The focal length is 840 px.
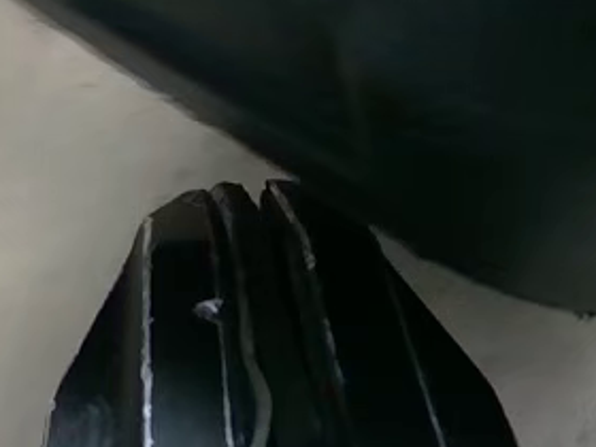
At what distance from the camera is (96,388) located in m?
0.07

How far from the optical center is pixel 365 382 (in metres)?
0.07

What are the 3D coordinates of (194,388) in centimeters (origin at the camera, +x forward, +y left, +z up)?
(6.3, 0.8, -1.2)

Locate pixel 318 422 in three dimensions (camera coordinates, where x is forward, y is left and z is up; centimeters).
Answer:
(6.4, -0.1, -1.4)

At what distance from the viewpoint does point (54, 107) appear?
120mm

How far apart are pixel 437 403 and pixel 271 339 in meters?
0.01

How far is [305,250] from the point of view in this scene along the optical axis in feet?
0.24

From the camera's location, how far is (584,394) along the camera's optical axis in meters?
0.10

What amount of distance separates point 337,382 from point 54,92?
75 mm

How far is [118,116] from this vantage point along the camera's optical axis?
117 mm

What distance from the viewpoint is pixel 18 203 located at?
119mm

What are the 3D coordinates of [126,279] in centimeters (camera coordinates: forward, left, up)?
(7.2, 1.5, -0.5)

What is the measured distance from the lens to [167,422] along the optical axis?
60 millimetres

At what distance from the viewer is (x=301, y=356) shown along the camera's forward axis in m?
0.07

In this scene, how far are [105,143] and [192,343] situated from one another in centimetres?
5.8
